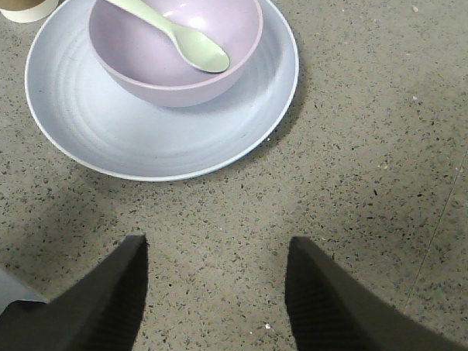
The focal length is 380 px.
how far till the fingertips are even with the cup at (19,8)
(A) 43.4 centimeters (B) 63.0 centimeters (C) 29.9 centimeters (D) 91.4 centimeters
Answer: (C) 29.9 centimeters
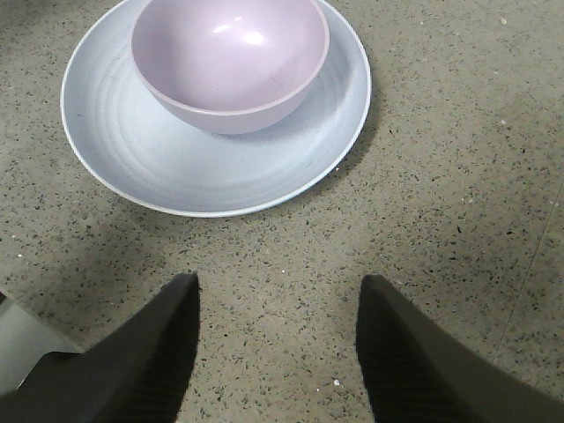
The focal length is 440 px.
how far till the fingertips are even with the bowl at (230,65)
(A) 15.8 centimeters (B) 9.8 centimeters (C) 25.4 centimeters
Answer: (C) 25.4 centimeters
